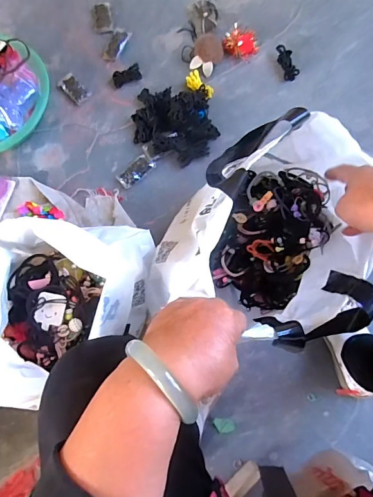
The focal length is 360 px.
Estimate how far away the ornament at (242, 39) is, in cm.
70.0
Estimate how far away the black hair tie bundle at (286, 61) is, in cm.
69.7
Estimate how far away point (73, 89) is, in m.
0.696
